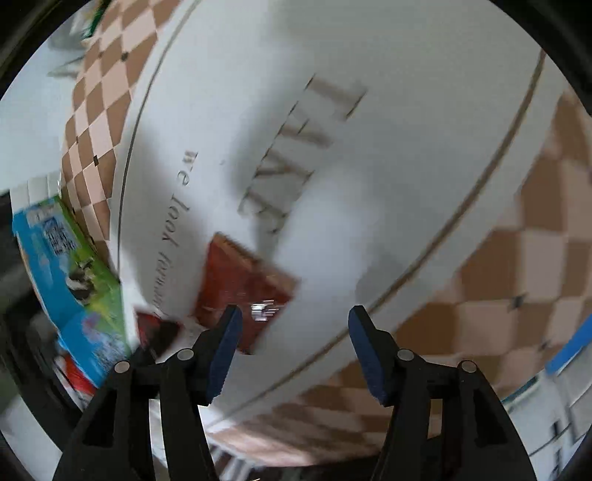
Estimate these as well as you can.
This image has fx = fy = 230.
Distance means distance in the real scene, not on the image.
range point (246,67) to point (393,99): 3.1 inches.
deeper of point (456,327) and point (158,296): Point (158,296).
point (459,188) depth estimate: 3.3 inches.
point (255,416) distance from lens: 10.2 inches.
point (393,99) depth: 3.1 inches.
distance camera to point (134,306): 9.8 inches.
